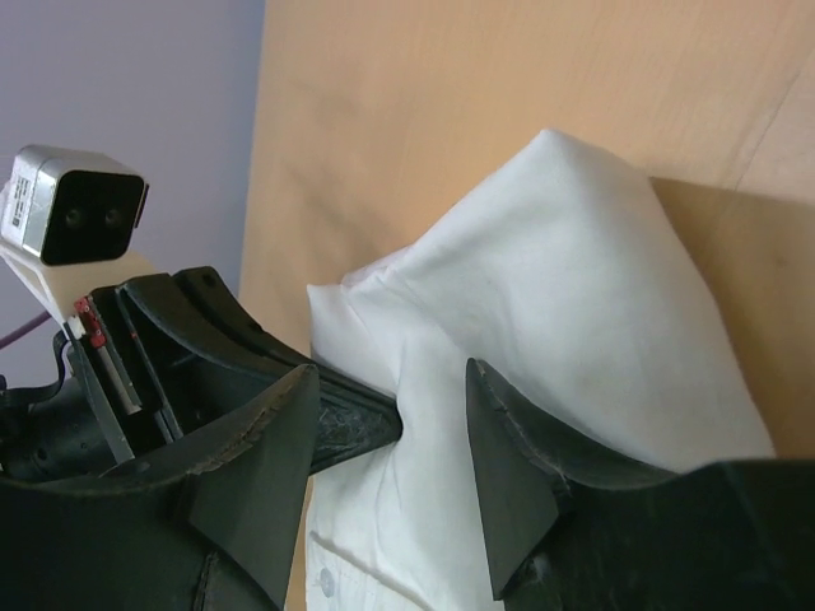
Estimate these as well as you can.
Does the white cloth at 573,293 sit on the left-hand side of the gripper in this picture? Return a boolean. false
